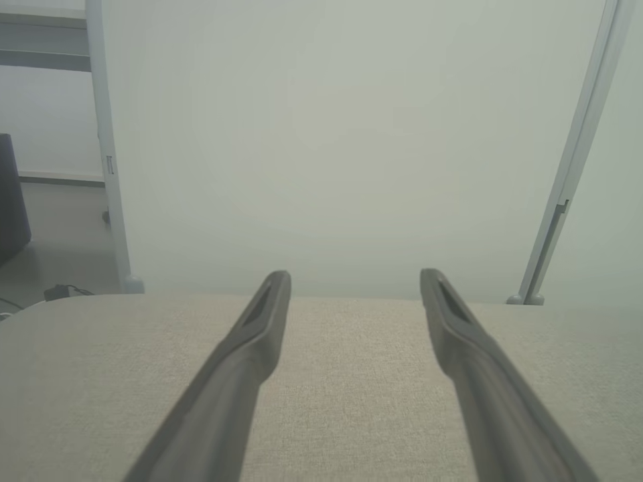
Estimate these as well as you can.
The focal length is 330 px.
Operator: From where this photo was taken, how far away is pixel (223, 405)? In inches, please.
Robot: About 2.5 inches from the camera.
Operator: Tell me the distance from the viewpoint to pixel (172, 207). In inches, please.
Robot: The camera is 27.7 inches from pixel (172, 207).
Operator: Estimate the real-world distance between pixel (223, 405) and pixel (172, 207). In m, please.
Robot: Roughly 0.706 meters.
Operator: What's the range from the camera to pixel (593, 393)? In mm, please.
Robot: I'd say 293 millimeters.
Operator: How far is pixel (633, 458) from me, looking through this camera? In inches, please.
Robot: It's roughly 8.9 inches from the lens.
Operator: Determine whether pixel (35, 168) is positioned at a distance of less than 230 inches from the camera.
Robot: yes
